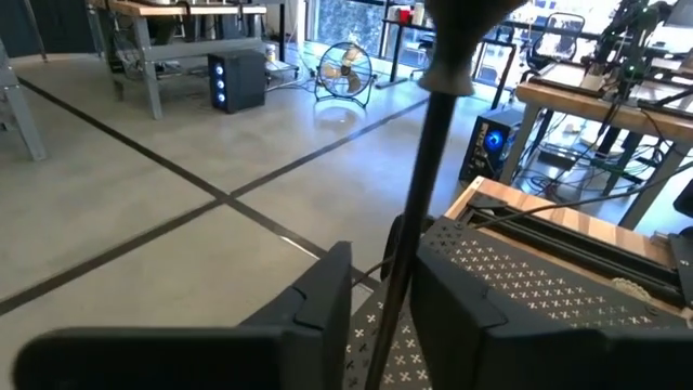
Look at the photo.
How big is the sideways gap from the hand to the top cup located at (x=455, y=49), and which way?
Something like 1.1 centimetres right.
